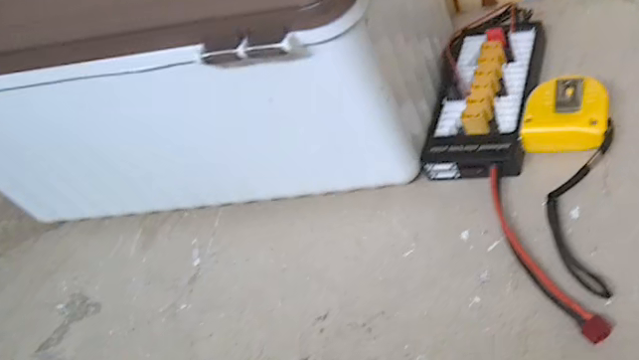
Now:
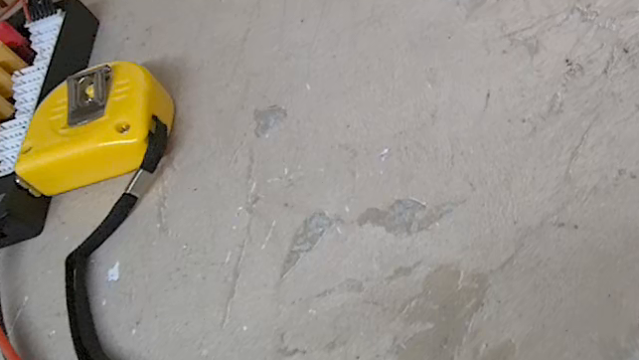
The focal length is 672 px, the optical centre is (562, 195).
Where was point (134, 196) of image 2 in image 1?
[588, 167]
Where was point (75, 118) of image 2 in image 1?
[559, 107]
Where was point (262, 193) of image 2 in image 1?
out of view
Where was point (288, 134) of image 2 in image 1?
out of view
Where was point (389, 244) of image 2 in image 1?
out of view
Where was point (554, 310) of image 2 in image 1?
out of view
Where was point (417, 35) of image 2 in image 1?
out of view
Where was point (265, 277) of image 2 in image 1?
out of view
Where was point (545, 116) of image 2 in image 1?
out of view
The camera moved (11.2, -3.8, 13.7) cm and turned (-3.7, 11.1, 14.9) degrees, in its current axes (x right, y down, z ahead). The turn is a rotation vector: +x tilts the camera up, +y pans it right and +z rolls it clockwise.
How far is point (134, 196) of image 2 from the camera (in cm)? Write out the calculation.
Match in image 1: (588, 167)
Lens distortion: small
Corrected for the turn = (588, 167) rotated by (3.7, -11.1, -14.9) degrees = (444, 134)
Disparity in x = 444 − 134 = 310 px
Pixels from centre = 444 − 562 = -118 px
Depth = (focal length × move right − pixels from centre × move ahead) ÷ disparity = (672 × 11.2 − (-118) × 13.7) ÷ 310 = (7526.4 − (-1616.6)) ÷ 310 = 9143 ÷ 310 = 29.5 cm
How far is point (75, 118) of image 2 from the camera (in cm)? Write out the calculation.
Match in image 1: (559, 107)
Lens distortion: small
Corrected for the turn = (559, 107) rotated by (3.7, -11.1, -14.9) degrees = (398, 81)
Disparity in x = 398 − 75 = 323 px
Pixels from centre = 398 − 562 = -164 px
Depth = (focal length × move right − pixels from centre × move ahead) ÷ disparity = (672 × 11.2 − (-164) × 13.7) ÷ 323 = (7526.4 − (-2246.8)) ÷ 323 = 9773.2 ÷ 323 = 30.3 cm
